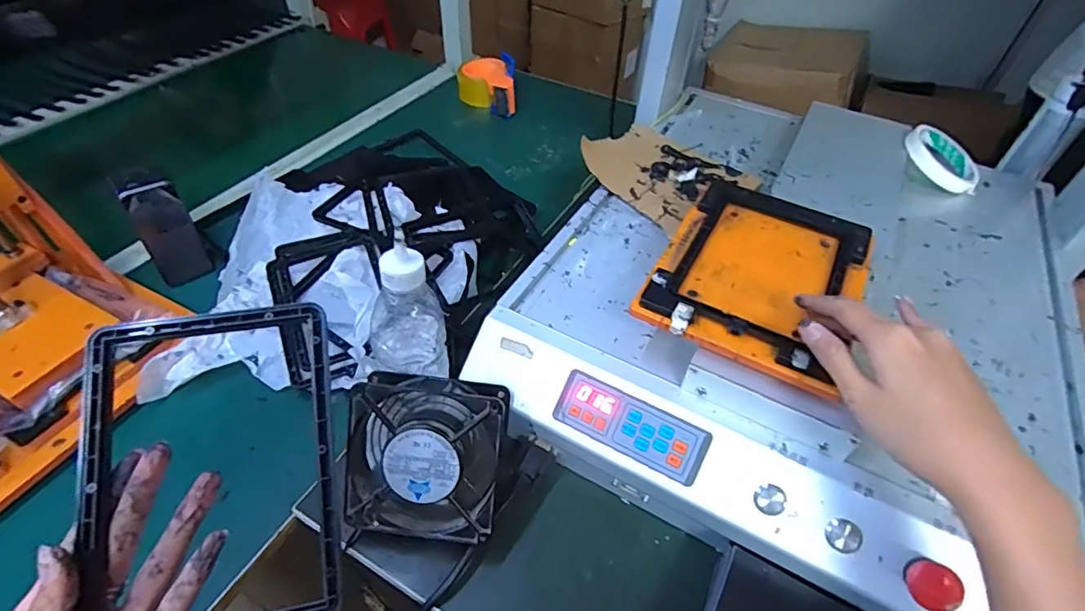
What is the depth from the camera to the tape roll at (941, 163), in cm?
62.1
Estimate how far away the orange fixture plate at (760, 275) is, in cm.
43.0
